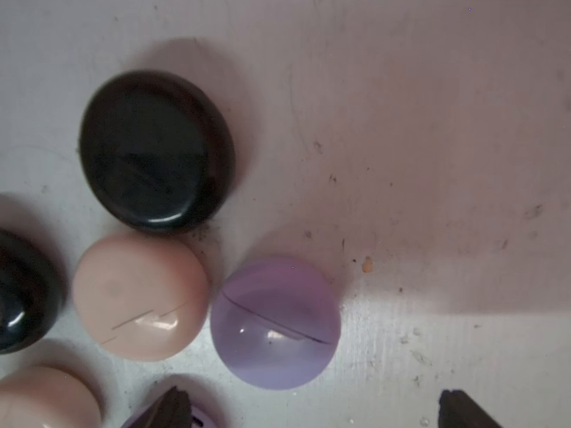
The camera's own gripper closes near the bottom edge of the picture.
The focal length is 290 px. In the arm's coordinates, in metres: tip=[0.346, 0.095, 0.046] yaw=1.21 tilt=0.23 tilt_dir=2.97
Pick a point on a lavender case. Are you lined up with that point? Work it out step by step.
Lavender case: pixel (275, 321)
Spot straight below the gripper: (324, 380)
Offset right in the image: about -0.017 m
Offset up in the image: about 0.022 m
Image right, in the arm's axes = (cos(yaw), sin(yaw)) = (cos(1.21), sin(1.21)) = (0.353, 0.936)
Image up, in the arm's axes = (-sin(yaw), cos(yaw)) = (-0.936, 0.353)
Move = offset right * image right + offset up * image up = -0.017 * (0.353, 0.936) + 0.022 * (-0.936, 0.353) = (-0.027, -0.008) m
New position = tip + move = (0.346, 0.095) + (-0.027, -0.008) = (0.319, 0.087) m
Distance to move = sqrt((-0.027)^2 + (-0.008)^2) = 0.028 m
Lined up (within 0.02 m)? 0.028 >= 0.02, so no
